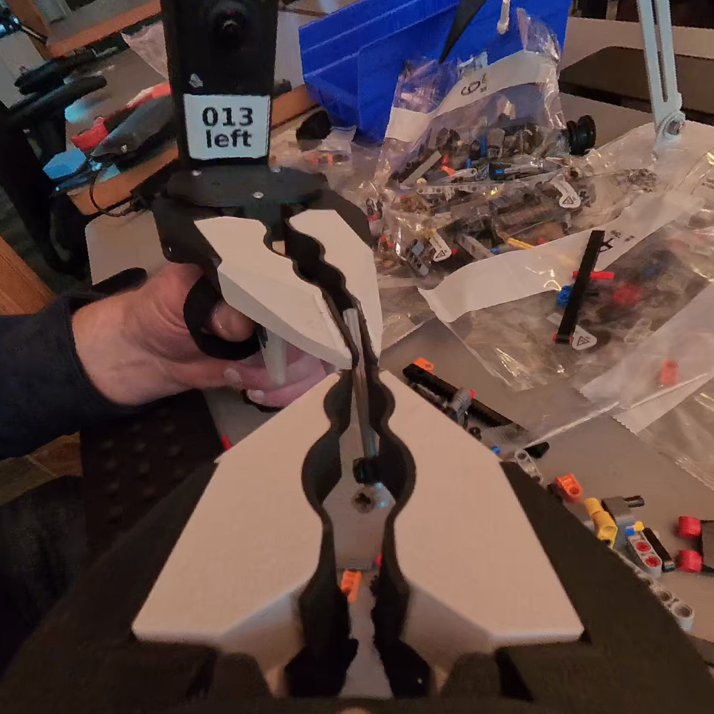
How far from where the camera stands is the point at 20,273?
0.726 m

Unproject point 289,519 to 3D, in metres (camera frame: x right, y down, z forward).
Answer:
(-0.012, 0.029, 0.078)

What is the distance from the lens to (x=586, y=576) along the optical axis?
0.067 metres

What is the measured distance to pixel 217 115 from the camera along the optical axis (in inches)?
9.15

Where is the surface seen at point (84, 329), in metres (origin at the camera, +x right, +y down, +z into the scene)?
(-0.175, -0.014, 0.304)

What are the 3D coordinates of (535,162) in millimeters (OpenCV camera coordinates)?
(161, -168, 443)

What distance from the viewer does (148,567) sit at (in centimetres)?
6.8

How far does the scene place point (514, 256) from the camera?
0.329 m

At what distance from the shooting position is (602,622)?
2.36 inches

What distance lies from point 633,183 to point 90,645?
15.87 inches

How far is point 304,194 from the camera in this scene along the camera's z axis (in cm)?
22.9

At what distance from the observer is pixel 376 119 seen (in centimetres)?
59.0

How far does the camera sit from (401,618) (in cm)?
7.2
